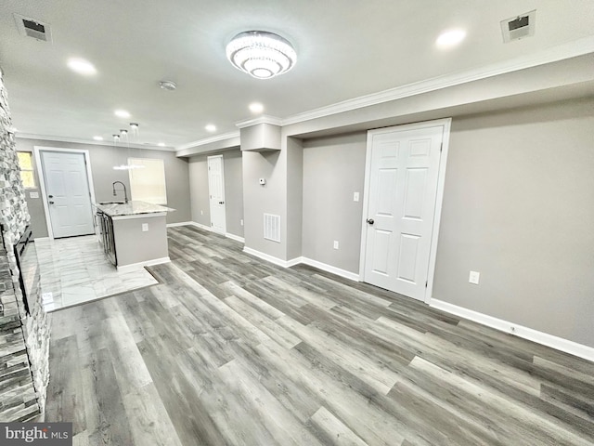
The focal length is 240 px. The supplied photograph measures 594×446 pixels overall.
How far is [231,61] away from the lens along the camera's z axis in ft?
6.04

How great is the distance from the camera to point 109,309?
2.74m

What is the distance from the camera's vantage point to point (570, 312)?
84.3 inches

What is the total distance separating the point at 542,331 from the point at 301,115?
3.70 meters

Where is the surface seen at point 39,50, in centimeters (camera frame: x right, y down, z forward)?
(-200, -134, 185)

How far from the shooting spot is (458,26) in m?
1.52

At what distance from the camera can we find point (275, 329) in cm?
243

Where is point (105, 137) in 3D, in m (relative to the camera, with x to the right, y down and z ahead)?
(-4.46, -2.00, 5.53)

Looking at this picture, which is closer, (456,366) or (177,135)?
(456,366)

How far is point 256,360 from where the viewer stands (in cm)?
202

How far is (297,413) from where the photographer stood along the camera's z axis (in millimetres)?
1560

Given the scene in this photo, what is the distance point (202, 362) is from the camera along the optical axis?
1.98 metres

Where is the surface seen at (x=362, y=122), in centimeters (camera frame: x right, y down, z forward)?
(81, -124, 292)

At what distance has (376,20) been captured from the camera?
4.83 feet

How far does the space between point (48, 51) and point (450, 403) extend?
3983mm

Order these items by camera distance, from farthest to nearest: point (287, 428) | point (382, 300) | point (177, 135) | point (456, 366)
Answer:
point (177, 135), point (382, 300), point (456, 366), point (287, 428)

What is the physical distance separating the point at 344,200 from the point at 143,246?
11.6 ft

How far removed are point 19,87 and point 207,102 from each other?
1933 mm

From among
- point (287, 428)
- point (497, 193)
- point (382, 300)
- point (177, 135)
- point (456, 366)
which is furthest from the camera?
point (177, 135)

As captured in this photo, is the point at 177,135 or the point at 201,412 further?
the point at 177,135

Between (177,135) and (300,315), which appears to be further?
(177,135)

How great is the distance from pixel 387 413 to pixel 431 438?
0.83 feet

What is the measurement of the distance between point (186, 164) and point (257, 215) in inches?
170
